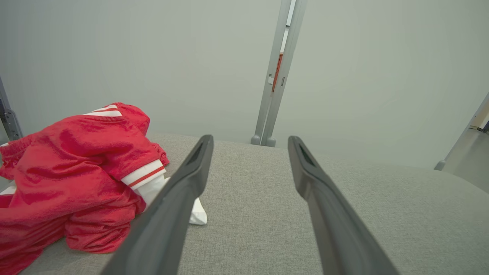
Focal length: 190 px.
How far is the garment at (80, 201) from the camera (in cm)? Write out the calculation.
Real span ≈ 14.7 cm
Edge pixels: (62, 120), (92, 252)
Span in the image = √((92 − 62)² + (252 − 120)²) = 135 px
Depth = focal length × real span / span in the image = 190 × 14.7 / 135 = 20.7 cm
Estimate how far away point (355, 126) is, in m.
0.811
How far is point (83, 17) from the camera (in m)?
0.587
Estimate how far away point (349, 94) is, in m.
0.746
